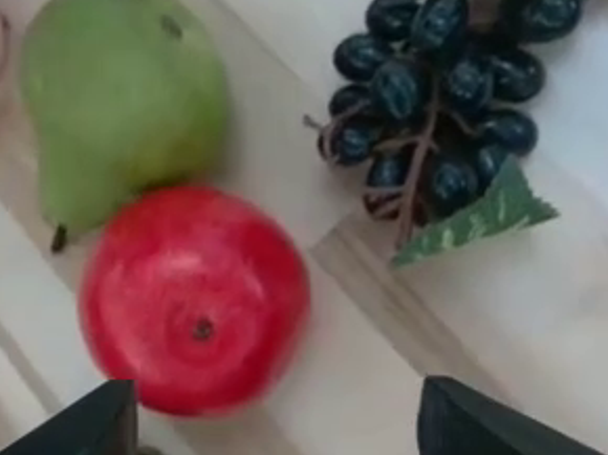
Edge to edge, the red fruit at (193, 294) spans 7.4 centimetres.
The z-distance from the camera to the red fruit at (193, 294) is 21.4 centimetres.
